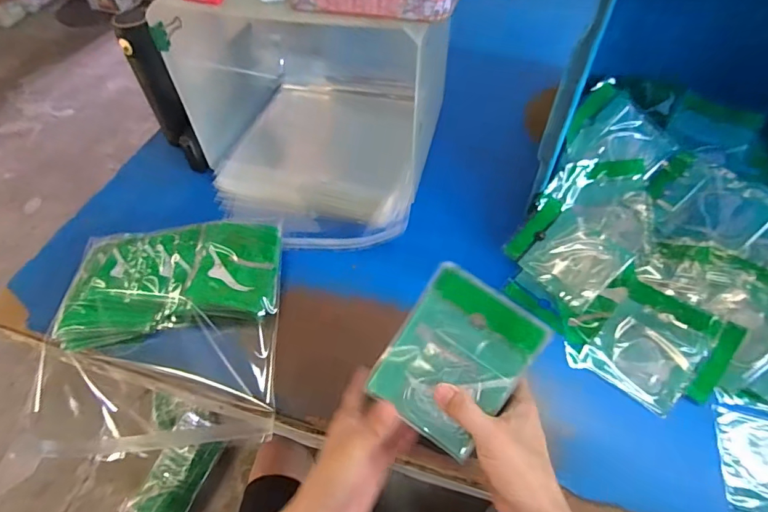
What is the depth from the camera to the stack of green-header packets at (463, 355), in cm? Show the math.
Edges: (499, 293), (409, 426)
Actual size parallel to the image plane: about 14.3 cm
Size in the image = sqrt((499 - 409)^2 + (426 - 293)^2) = 161 px
Focal length: about 440 px
Distance = focal length * actual size / size in the image = 440 * 14.3 / 161 = 39.1 cm
